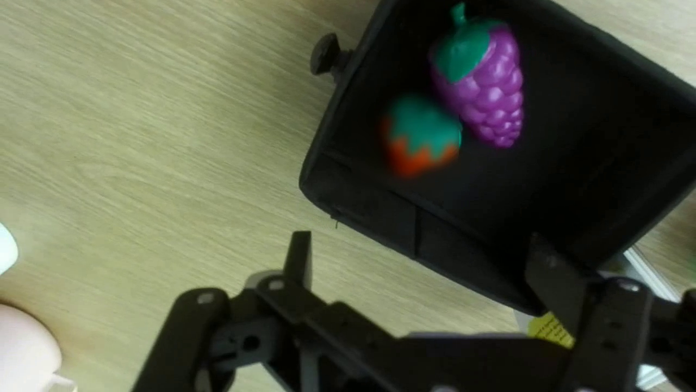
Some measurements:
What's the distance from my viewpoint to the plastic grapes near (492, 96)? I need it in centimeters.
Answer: 19.1 cm.
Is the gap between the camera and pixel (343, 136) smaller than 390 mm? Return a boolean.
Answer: True
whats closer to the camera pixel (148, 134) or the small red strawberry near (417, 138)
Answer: The small red strawberry near (417, 138).
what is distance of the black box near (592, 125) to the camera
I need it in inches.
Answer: 9.3 in.
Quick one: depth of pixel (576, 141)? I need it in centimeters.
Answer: 24.2 cm.
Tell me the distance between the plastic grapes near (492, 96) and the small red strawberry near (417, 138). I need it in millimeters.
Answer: 42 mm.
